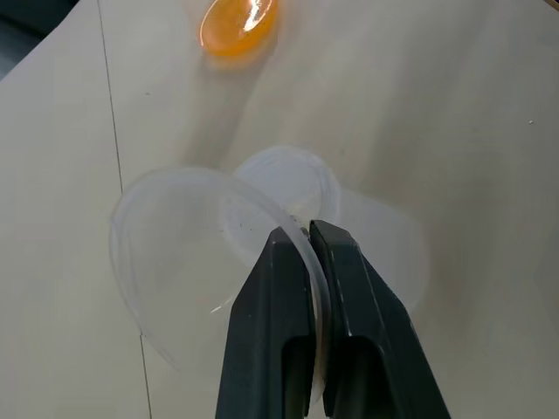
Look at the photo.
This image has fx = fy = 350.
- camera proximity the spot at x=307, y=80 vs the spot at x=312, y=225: the spot at x=312, y=225
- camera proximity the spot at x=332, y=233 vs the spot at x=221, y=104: the spot at x=332, y=233
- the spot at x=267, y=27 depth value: 0.34 m
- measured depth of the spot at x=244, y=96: 0.33 m
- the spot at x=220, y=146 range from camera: 0.32 m
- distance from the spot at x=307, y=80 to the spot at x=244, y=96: 0.06 m
